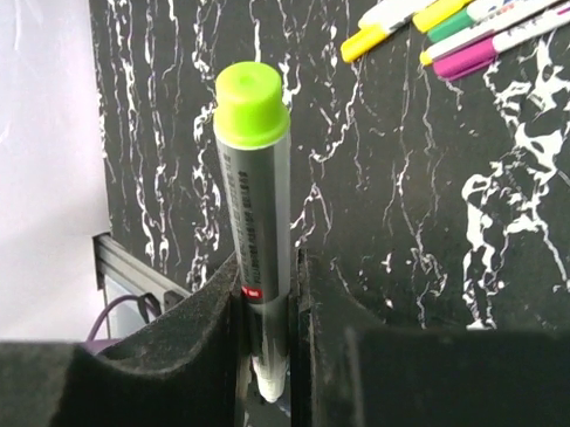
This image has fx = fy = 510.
Locate a green-topped pen and estimate the distance from the camera (inches). <255, 206>, 3.7 inches
In this image, is the point at <412, 321> over 30 inches away from the camera? no
What distance separates the point at <73, 26> from the camera? 27.4 inches
